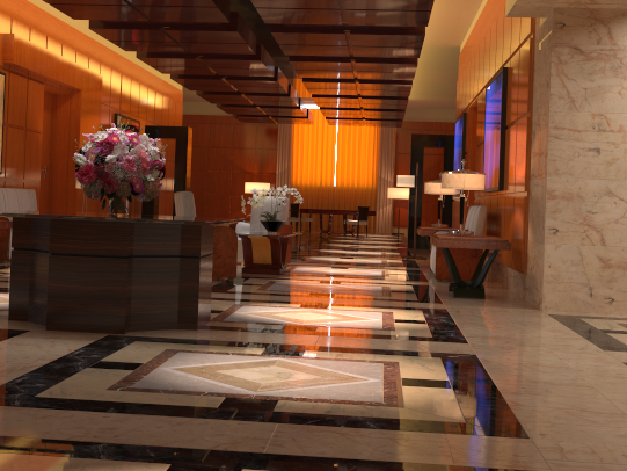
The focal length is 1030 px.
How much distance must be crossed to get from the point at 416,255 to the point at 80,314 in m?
13.1

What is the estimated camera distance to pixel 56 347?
586 cm

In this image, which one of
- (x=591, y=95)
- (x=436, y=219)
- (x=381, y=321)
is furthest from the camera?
(x=436, y=219)

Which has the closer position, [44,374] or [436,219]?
[44,374]

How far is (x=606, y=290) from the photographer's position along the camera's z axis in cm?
933

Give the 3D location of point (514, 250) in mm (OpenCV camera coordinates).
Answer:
(2136, 150, 11084)

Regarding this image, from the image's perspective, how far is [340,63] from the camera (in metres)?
17.3

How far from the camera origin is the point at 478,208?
1256 centimetres

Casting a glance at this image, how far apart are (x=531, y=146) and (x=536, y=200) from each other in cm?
69

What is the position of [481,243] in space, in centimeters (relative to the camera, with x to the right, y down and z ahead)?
(163, 7, 1010)

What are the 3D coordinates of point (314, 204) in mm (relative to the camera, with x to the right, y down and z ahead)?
(31, -1024, 34016)

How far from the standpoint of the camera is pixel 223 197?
34343mm

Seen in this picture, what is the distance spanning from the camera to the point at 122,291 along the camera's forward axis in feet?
21.4

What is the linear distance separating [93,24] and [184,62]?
3.37 metres

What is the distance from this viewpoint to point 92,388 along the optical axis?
4682 mm

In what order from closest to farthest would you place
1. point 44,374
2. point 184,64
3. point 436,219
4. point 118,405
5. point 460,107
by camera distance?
point 118,405
point 44,374
point 184,64
point 460,107
point 436,219

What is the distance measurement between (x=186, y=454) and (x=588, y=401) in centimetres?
220

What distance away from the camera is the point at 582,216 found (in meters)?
9.33

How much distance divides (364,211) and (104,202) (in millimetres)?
21622

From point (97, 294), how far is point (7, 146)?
356 inches

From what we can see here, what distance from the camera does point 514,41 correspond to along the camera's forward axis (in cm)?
1166

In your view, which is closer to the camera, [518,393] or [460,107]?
[518,393]

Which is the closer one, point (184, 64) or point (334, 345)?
point (334, 345)
